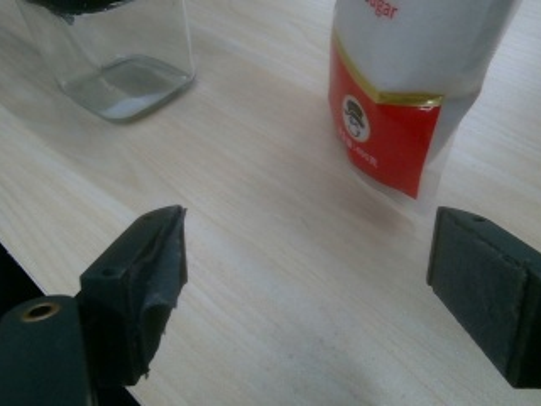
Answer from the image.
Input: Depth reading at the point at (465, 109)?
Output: 14.2 cm
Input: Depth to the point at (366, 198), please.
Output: 18.9 cm
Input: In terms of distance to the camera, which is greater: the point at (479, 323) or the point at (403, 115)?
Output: the point at (403, 115)
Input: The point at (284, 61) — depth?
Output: 26.7 cm
